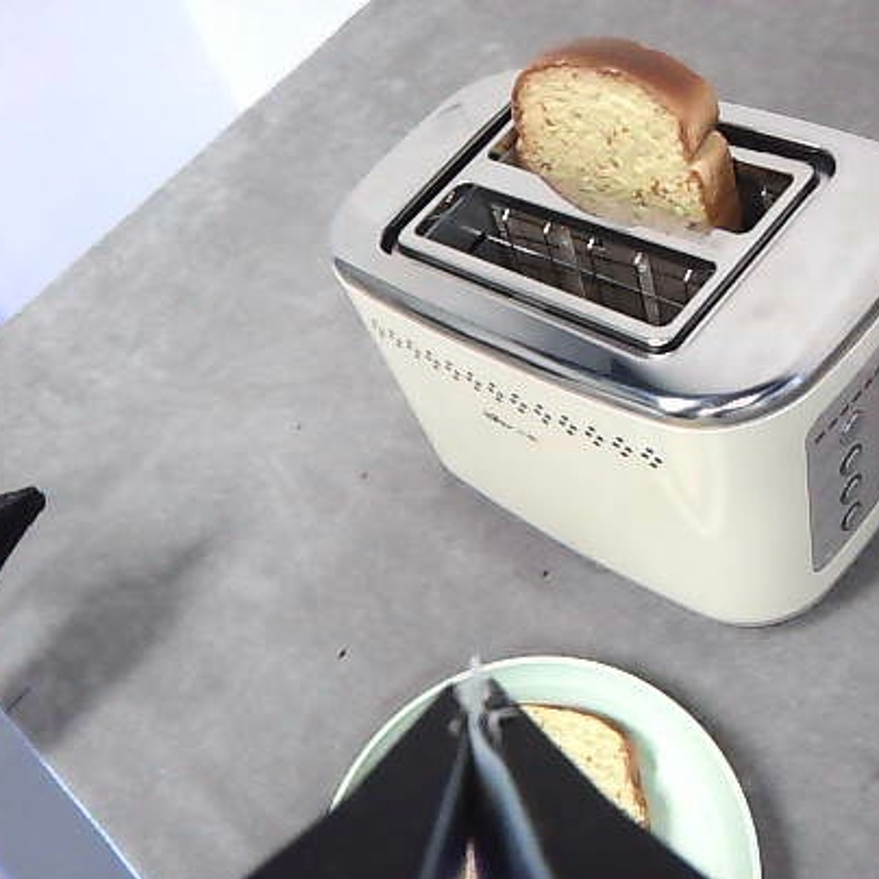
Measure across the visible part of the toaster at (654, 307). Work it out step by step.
True span ≈ 23.9 cm
Endpoints: (503, 505), (798, 121)
Span in the image = √((798 − 503)² + (505 − 121)²) = 484 px
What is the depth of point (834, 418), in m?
0.37
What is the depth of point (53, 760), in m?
0.57
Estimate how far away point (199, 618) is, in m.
0.59
